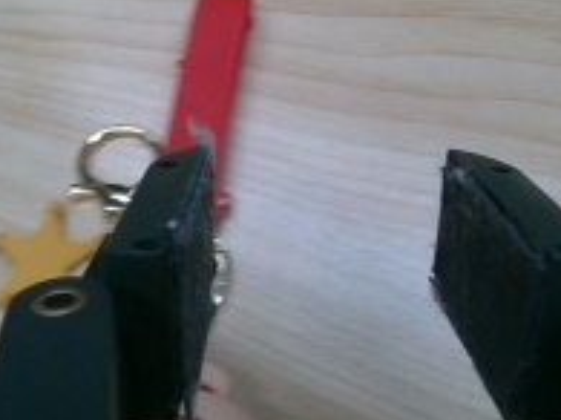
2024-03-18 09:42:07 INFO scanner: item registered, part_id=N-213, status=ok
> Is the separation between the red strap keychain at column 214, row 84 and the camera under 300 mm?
yes
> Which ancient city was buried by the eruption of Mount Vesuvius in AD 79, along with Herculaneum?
Pompeii
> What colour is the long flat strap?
The strap is red.
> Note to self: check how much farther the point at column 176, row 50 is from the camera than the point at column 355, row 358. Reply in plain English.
Something like 41 mm.
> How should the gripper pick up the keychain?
Pinch the flat strap gently.
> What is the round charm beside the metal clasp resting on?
The charm beside the clasp is star-shaped, not round, and it rests on a surface with a wood-grain look.
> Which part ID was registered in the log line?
The registered part ID was N-213.
